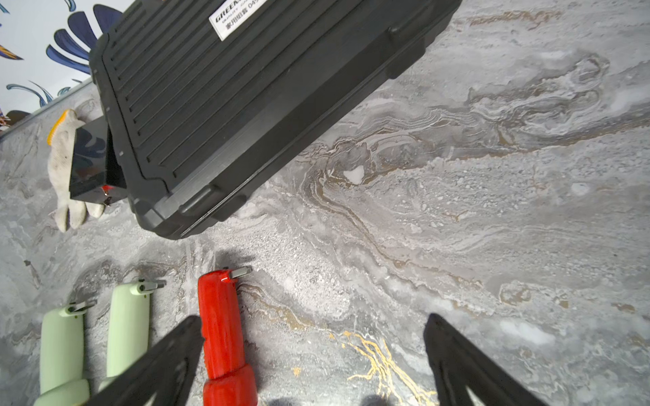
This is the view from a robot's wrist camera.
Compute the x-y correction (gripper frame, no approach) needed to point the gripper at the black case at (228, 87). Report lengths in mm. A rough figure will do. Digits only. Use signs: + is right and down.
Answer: (-83, -80)
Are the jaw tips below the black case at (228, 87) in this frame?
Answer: yes
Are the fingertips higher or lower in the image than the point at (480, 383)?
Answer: higher
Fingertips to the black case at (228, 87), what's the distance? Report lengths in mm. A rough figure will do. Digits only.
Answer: 204
